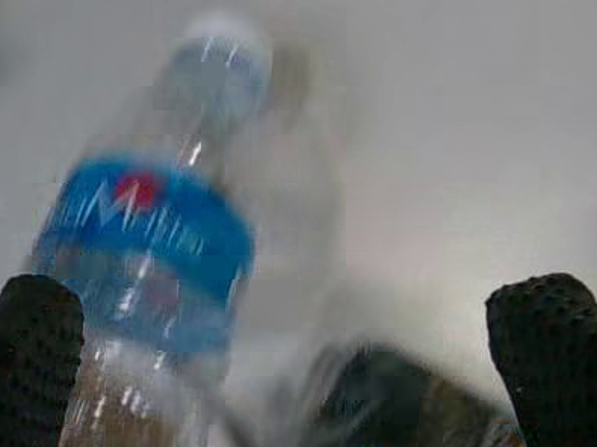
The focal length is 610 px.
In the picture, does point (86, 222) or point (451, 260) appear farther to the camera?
point (451, 260)

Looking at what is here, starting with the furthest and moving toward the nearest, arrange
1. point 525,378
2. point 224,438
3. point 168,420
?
point 224,438 → point 168,420 → point 525,378

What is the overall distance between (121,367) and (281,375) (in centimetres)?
6.0

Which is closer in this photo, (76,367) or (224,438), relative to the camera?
(76,367)

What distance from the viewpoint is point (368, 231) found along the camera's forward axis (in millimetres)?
197

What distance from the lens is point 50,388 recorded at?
0.264 ft

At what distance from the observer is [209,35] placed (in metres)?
0.207

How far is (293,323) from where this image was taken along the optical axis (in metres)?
0.186

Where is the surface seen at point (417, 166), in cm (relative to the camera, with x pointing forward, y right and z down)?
(20.5, 3.8, -1.8)

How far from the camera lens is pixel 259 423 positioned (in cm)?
17.6

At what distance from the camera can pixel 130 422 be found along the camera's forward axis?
0.132 metres

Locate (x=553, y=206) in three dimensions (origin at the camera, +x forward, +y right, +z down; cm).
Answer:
(20.3, 8.1, -0.5)

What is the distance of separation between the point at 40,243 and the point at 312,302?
3.21 inches

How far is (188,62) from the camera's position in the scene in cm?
20.0

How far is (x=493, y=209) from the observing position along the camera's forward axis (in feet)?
0.662

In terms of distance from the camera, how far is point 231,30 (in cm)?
20.9

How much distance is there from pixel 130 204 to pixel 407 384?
9.3cm

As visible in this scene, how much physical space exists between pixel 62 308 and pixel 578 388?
0.070 meters

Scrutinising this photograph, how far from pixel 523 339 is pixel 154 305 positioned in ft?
0.272

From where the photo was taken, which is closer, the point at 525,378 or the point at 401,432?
the point at 525,378

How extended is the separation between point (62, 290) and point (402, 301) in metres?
0.122

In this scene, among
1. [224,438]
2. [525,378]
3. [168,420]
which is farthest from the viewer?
[224,438]

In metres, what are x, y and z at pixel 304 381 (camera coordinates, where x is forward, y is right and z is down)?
(0.180, 0.002, 0.047)
